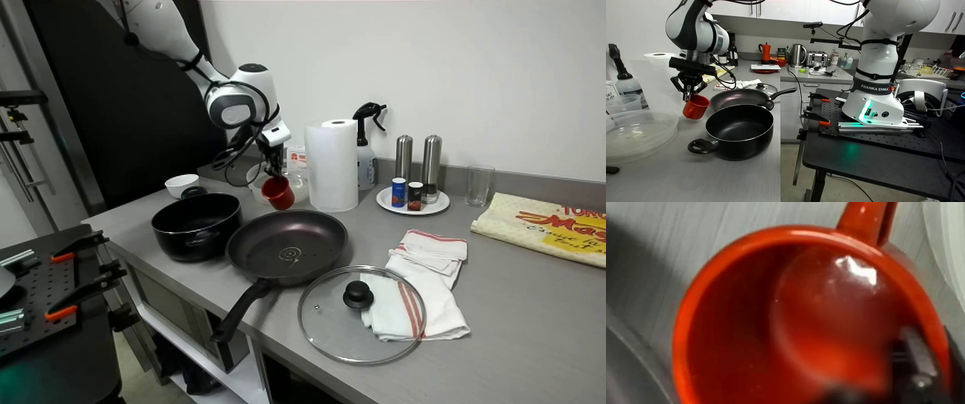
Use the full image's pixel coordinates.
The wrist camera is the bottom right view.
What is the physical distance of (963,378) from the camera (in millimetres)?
137

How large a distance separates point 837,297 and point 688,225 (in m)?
0.09

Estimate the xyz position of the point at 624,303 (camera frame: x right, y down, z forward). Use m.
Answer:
(-0.080, 0.000, 0.258)

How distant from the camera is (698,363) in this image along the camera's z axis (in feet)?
0.57

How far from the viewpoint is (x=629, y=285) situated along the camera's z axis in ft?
0.84

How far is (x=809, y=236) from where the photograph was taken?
14.8 centimetres

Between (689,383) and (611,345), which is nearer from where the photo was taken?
(689,383)

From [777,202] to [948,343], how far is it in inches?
5.21

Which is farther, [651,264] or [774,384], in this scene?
[651,264]

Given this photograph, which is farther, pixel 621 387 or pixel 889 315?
pixel 621 387

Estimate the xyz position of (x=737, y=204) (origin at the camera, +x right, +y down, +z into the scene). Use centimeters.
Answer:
(-2.4, -5.0, 25.1)

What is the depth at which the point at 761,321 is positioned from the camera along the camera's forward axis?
0.21 m

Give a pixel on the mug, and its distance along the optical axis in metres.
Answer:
[786,331], 0.212 metres

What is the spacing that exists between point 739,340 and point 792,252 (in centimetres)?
4.1

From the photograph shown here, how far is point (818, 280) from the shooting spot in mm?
203

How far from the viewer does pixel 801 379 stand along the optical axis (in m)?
0.21

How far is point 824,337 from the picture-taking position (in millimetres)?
210
